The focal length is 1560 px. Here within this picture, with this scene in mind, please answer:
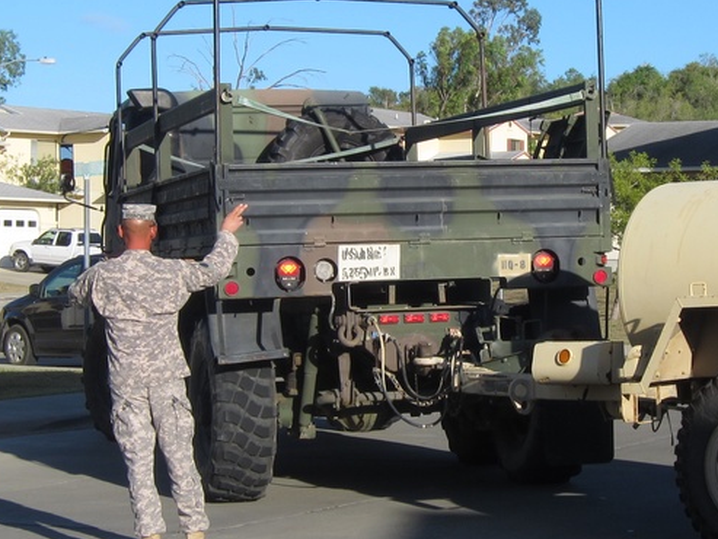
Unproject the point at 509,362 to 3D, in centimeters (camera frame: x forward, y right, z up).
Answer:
(921, 89, -55)

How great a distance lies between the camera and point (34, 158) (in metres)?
76.5

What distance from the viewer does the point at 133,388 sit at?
26.1 feet

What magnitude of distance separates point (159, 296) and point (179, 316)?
7.44 feet

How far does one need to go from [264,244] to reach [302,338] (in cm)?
92

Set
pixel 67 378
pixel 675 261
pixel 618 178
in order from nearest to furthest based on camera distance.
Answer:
pixel 675 261, pixel 67 378, pixel 618 178

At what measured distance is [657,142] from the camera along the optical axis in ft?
190

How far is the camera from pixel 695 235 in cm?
791

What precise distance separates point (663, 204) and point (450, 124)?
2357mm

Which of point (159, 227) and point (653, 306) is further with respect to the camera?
point (159, 227)

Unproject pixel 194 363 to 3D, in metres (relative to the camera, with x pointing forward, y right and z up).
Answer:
(9.68, -1.01, -0.58)

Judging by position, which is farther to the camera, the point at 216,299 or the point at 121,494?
the point at 121,494

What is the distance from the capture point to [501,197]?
9.38m

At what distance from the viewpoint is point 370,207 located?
9.21 meters

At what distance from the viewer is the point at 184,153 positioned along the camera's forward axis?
37.7 ft

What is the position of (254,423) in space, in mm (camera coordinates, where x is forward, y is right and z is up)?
(9337, -620, -913)

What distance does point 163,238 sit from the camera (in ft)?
35.6

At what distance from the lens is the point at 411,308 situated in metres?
9.45

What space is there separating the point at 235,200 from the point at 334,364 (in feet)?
4.72

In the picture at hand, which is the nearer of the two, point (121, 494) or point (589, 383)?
point (589, 383)

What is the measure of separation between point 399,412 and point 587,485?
1522 mm

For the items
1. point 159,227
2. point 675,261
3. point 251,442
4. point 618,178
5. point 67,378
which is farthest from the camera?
point 618,178

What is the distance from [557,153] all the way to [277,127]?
2027 mm
